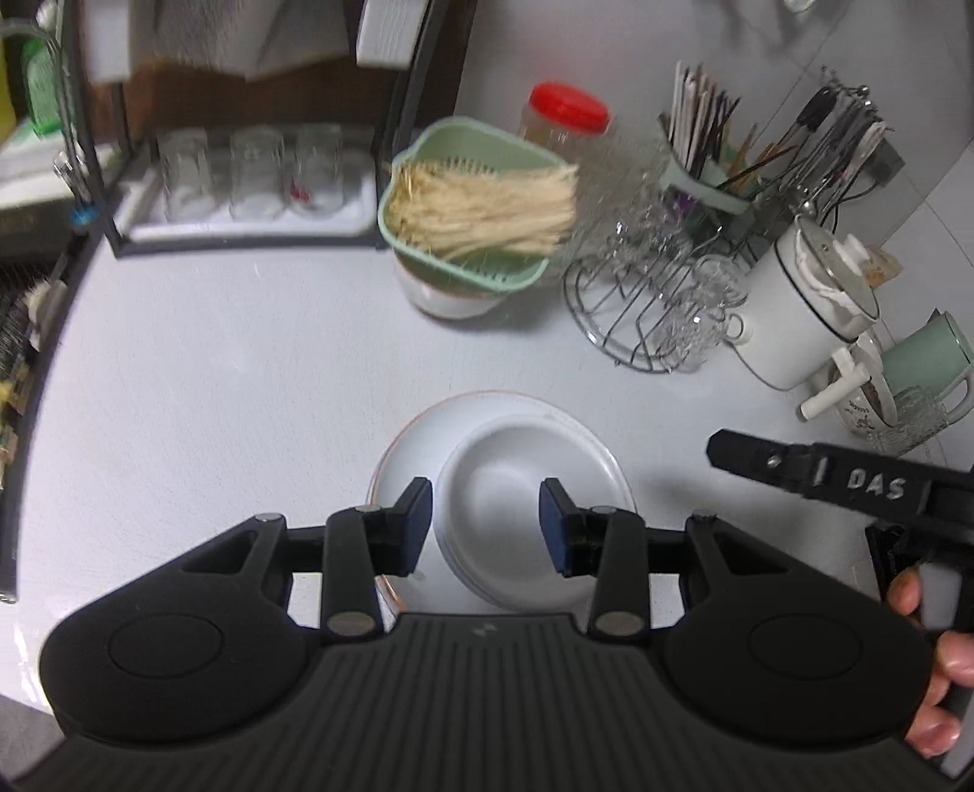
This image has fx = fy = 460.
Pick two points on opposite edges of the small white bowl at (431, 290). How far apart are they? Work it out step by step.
Real span ≈ 7.9 cm
Opposite edges: (397, 279), (486, 312)
Span in the image = √((486 - 397)² + (312 - 279)²) = 95 px
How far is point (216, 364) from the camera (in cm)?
32.2
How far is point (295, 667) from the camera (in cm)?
4.8
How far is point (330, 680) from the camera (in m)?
0.05
